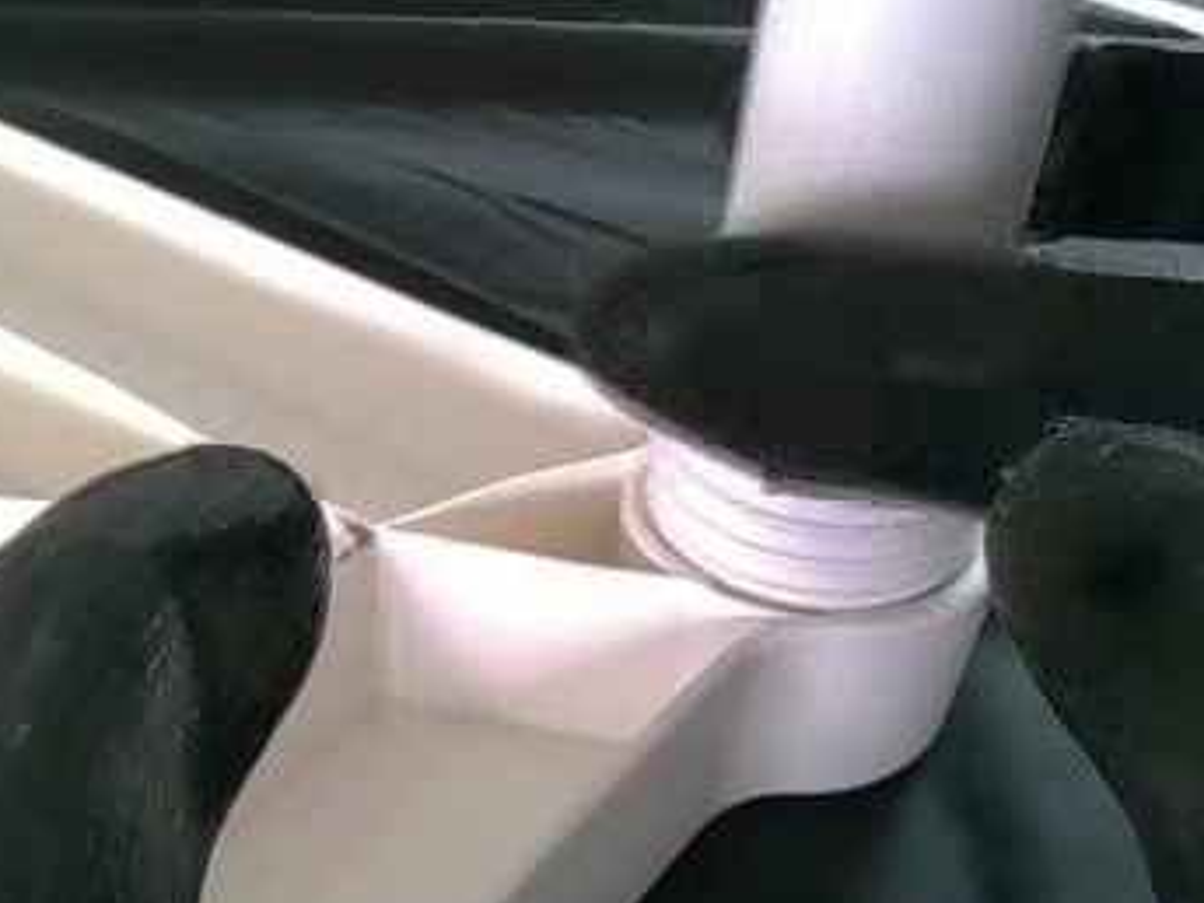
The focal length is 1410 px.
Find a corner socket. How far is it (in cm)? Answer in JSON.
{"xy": [817, 586], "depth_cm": 18.2}
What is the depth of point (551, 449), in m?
0.224
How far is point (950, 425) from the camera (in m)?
0.148
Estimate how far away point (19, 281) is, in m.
0.277
